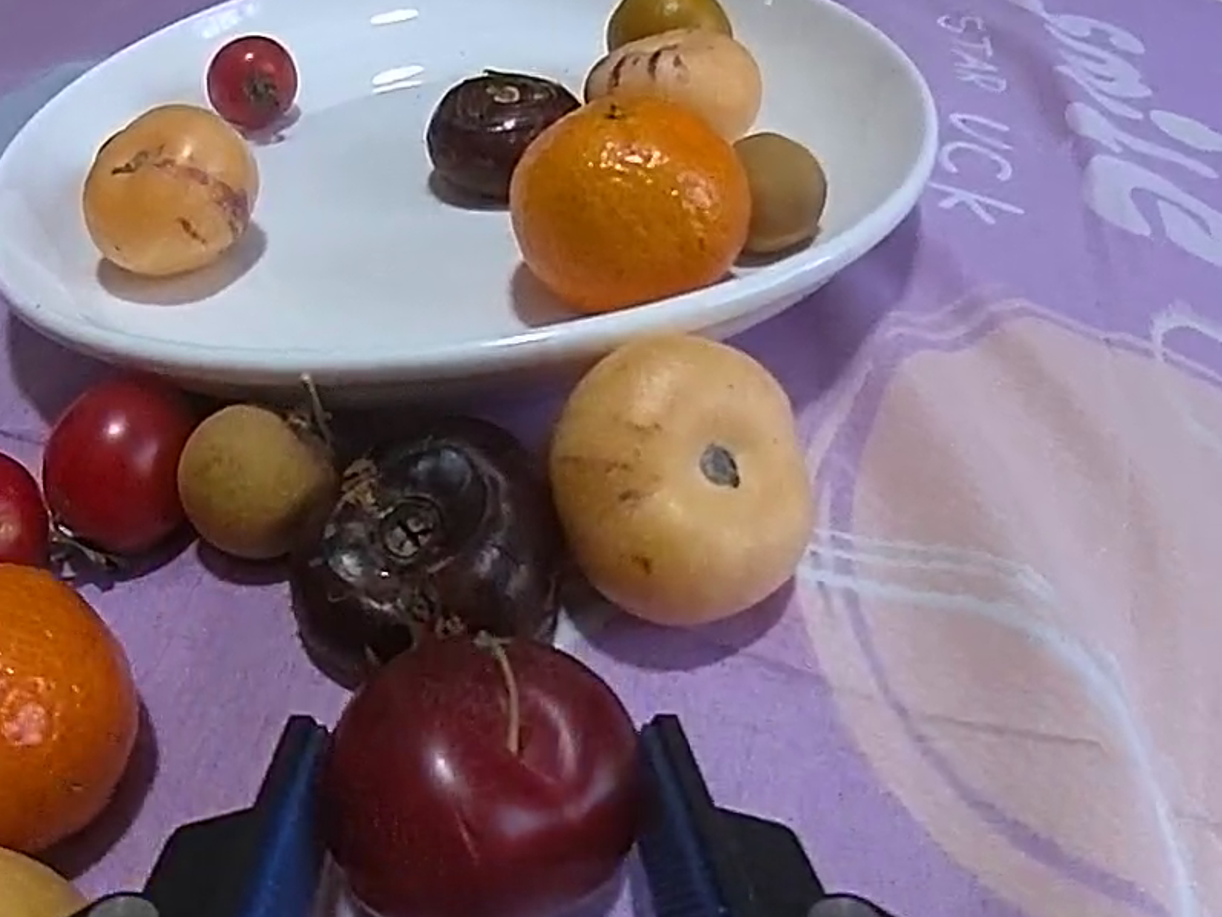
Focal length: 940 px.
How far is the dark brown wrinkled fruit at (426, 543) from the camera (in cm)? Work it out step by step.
True size: about 4.3 cm
Opposite edges: (291, 575), (554, 513)
Size in the image = sqrt((554 - 291)^2 + (575 - 513)^2) = 270 px
Distance = focal length * true size / size in the image = 940 * 4.3 / 270 = 15.0 cm
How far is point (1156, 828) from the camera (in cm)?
11.5
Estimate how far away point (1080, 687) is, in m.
0.13
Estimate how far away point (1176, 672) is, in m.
0.13
